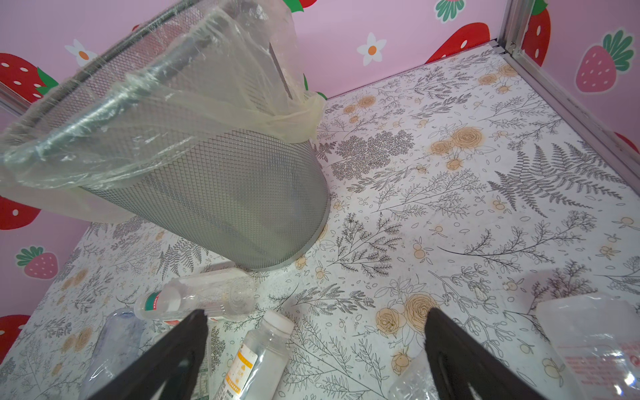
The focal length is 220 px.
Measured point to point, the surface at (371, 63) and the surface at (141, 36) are 450 mm apart.
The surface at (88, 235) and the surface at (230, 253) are 640 mm apart.
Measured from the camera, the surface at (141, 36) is 305 mm away.
